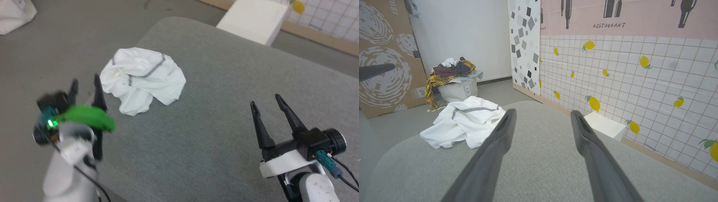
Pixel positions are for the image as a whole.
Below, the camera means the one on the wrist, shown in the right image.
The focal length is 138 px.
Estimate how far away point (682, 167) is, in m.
0.624
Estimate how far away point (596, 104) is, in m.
0.921
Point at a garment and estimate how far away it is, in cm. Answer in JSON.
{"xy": [462, 125], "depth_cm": 36.0}
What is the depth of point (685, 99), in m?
0.564
